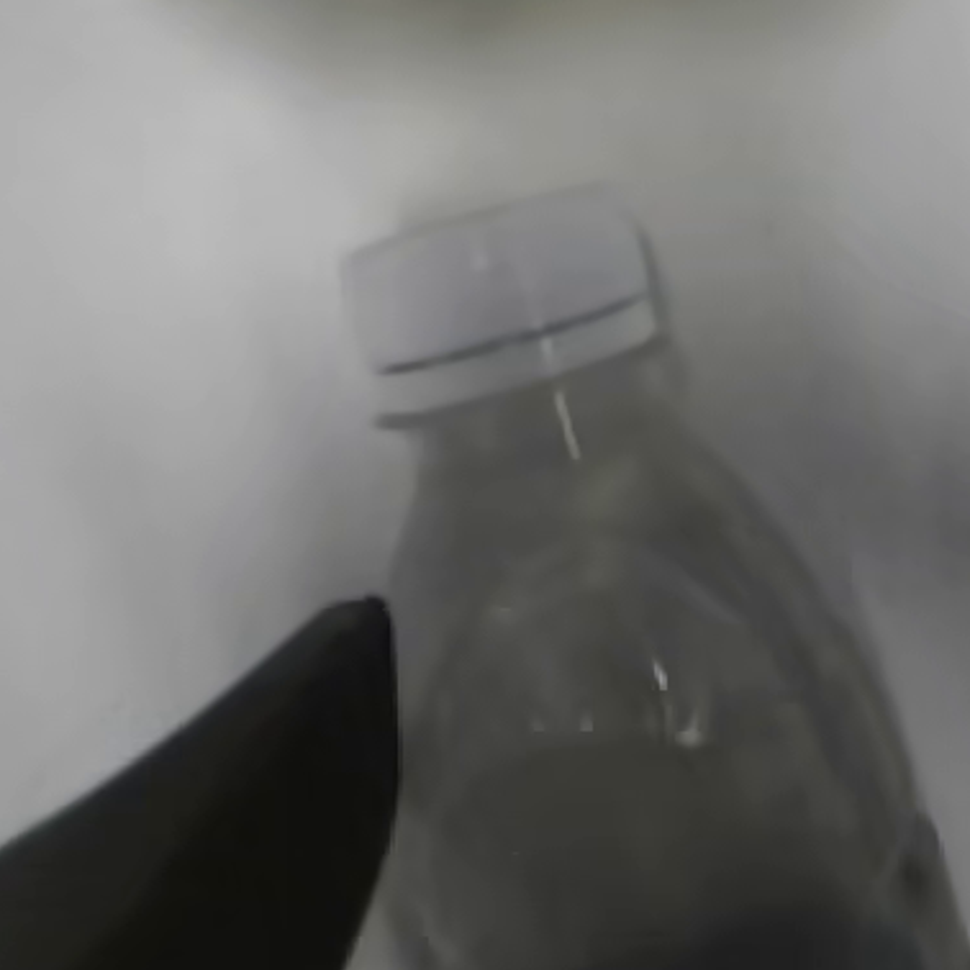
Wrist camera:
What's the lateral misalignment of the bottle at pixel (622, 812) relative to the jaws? left by 9 mm
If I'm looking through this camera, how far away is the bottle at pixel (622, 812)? 159 mm
